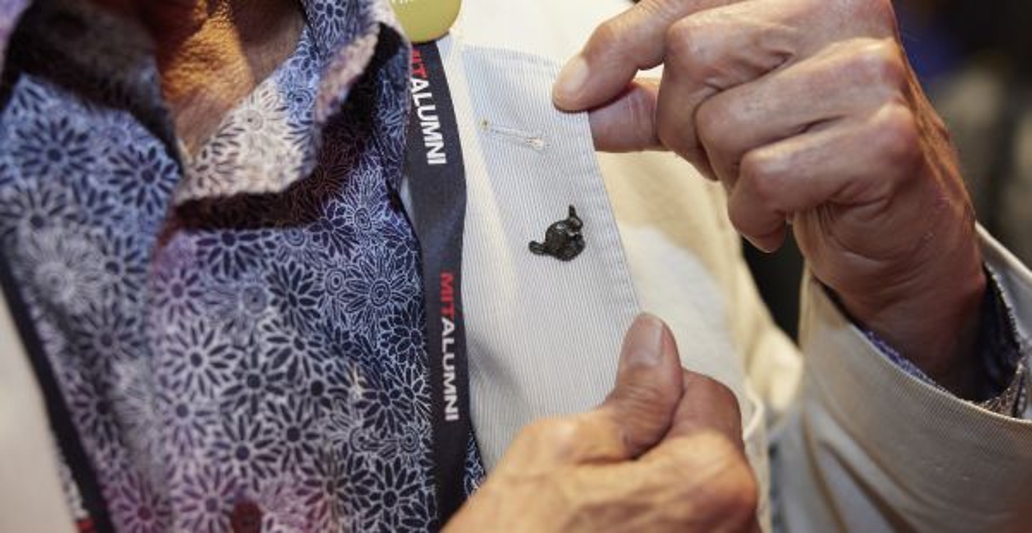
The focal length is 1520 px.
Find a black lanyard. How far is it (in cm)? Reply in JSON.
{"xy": [441, 267], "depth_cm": 60.8}
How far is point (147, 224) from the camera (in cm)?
56.1
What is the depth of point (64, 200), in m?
0.55
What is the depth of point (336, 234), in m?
0.61
